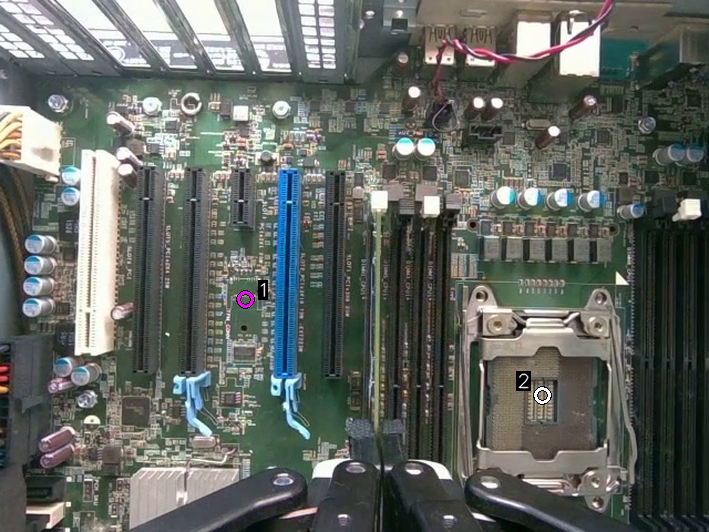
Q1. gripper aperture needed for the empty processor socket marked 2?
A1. 0.049 m

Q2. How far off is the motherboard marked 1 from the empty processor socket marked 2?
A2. 0.143 m

